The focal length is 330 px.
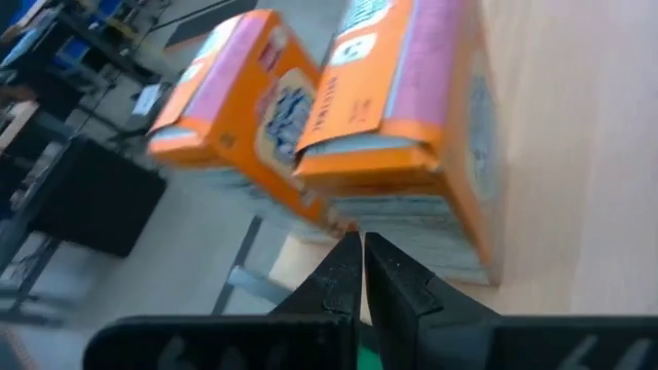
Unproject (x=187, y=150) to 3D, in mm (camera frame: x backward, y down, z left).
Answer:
(-128, -14, 56)

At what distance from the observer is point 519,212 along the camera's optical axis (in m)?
0.17

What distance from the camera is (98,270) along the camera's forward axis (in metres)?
2.21

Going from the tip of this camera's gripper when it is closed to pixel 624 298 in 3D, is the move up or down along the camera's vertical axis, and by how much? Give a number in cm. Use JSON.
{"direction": "down", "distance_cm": 2.6}

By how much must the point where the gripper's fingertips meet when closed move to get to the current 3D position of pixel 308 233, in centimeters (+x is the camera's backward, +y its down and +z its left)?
(-8.6, 0.8, 2.4)

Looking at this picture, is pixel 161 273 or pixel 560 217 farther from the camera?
pixel 161 273

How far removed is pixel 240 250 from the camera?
1.61 metres

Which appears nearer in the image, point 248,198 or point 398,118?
point 398,118

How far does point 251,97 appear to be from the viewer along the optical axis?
136 millimetres

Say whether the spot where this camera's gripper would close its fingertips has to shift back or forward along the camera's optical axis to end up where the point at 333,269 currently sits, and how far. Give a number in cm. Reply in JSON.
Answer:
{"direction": "back", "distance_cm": 3.2}

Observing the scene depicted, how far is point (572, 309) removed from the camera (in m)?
0.14

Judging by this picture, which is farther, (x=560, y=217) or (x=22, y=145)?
(x=22, y=145)

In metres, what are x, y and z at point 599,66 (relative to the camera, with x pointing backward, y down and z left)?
(-0.182, -0.067, -0.148)

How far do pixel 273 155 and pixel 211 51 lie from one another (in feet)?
0.17

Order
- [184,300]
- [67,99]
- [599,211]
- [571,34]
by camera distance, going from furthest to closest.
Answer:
[67,99] > [184,300] > [571,34] > [599,211]

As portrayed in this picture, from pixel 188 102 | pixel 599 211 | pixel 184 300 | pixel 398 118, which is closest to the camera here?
pixel 398 118

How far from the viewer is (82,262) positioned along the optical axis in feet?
7.76

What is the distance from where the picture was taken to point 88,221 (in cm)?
192.0

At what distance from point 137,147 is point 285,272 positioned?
2.94m

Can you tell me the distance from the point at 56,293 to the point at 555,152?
122.83 inches

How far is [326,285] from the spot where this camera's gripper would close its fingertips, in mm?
42

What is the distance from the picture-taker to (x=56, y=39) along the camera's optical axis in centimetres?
222.3

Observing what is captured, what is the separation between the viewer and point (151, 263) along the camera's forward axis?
1.94 metres

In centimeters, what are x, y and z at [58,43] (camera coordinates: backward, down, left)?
(-224.4, -98.4, 186.5)

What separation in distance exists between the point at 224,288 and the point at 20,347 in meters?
1.88

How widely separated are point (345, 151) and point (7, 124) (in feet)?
8.79

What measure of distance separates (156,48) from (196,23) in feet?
1.86
